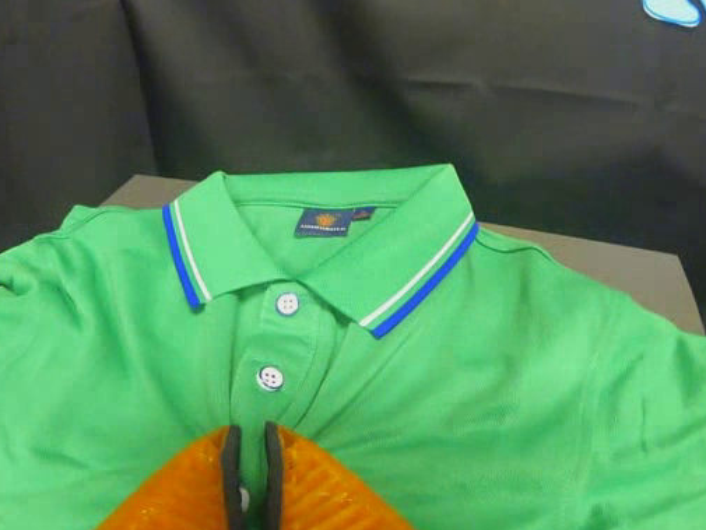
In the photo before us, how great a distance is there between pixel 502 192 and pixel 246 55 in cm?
51.6

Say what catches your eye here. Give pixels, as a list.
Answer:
- folded green polo shirt [502,389]
- grey countertop [624,271]

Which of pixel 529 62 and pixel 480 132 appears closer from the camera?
pixel 529 62

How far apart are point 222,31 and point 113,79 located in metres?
0.203

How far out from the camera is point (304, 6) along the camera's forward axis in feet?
2.047

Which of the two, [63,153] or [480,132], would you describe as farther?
[480,132]

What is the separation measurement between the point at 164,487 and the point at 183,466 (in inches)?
0.50

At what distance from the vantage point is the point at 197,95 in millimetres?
704

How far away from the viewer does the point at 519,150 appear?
0.730 metres

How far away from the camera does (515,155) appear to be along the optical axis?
737 mm

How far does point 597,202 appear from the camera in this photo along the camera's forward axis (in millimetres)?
741

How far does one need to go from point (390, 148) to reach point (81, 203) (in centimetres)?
53.8

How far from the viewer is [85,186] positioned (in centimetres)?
64.2

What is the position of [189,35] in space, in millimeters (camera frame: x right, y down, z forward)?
(-251, -437, 631)

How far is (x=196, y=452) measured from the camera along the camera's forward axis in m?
0.119

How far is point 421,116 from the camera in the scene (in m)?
0.732

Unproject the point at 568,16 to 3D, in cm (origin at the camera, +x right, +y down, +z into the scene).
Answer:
(37.6, -44.6, 57.7)

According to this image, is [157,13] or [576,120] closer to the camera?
[157,13]
